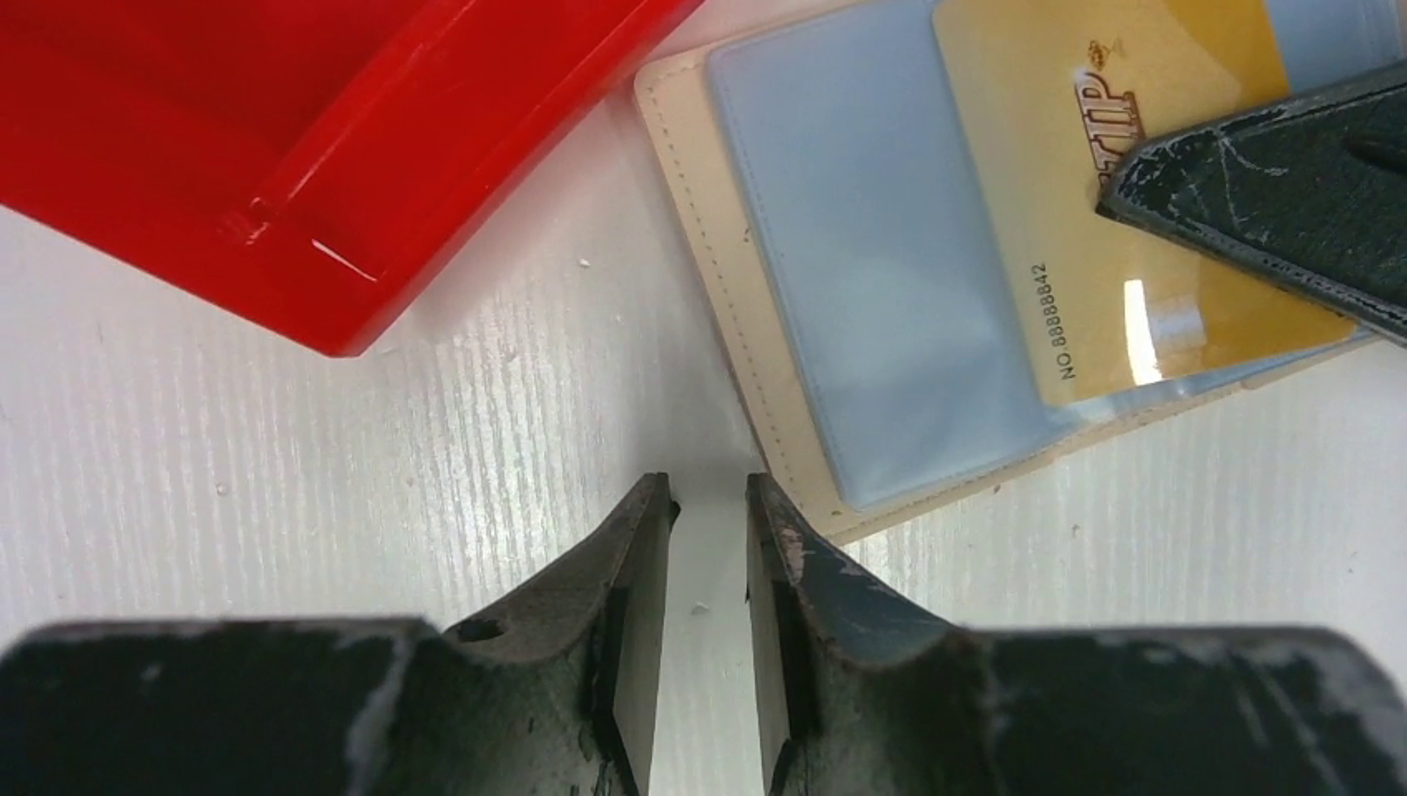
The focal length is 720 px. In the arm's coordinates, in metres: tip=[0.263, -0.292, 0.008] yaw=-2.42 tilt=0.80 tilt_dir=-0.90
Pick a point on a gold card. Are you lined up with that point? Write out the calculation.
Gold card: at (1082, 75)
Going straight down, the gripper lands at: (704, 486)
Gap right in the picture ~ 0.073 m
Gap up in the picture ~ 0.081 m
Picture right, in the arm's axes = (cos(yaw), sin(yaw)) = (cos(-2.42), sin(-2.42)) = (-0.751, -0.661)
Picture up, in the arm's axes = (-sin(yaw), cos(yaw)) = (0.661, -0.751)
Move = gap right * picture right + gap up * picture up = 0.073 * (-0.751, -0.661) + 0.081 * (0.661, -0.751) = (-0.001, -0.109) m
New position = tip + move = (0.263, -0.292) + (-0.001, -0.109) = (0.262, -0.401) m
Length of the move = sqrt((-0.001)**2 + (-0.109)**2) = 0.109 m
Lined up (within 0.02 m)? 0.109 >= 0.02, so no
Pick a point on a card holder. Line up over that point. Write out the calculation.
Card holder: at (803, 123)
Going straight down, the gripper lands at: (704, 486)
Gap right in the picture ~ 0.021 m
Gap up in the picture ~ 0.075 m
Picture right, in the arm's axes = (cos(yaw), sin(yaw)) = (cos(-2.42), sin(-2.42)) = (-0.751, -0.661)
Picture up, in the arm's axes = (-sin(yaw), cos(yaw)) = (0.661, -0.751)
Move = gap right * picture right + gap up * picture up = 0.021 * (-0.751, -0.661) + 0.075 * (0.661, -0.751) = (0.034, -0.070) m
New position = tip + move = (0.263, -0.292) + (0.034, -0.070) = (0.297, -0.362) m
Length of the move = sqrt(0.034**2 + (-0.070)**2) = 0.078 m
Already lined up (within 0.02 m)? 0.078 >= 0.02, so no
